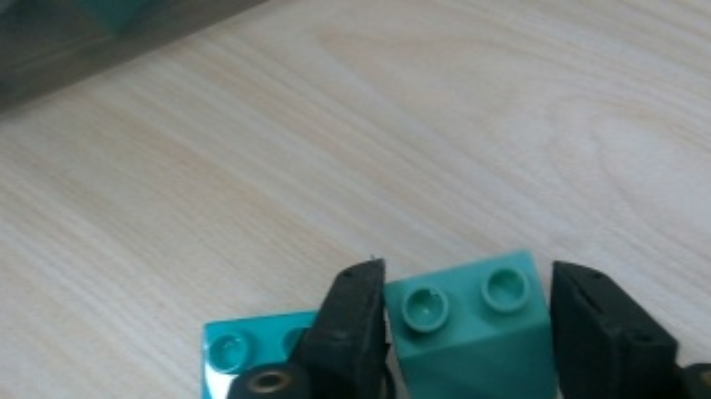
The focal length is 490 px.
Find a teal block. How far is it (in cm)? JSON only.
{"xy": [469, 313], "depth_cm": 8.8}
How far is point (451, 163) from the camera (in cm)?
13.8
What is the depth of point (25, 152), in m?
0.148
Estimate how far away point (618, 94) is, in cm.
14.1
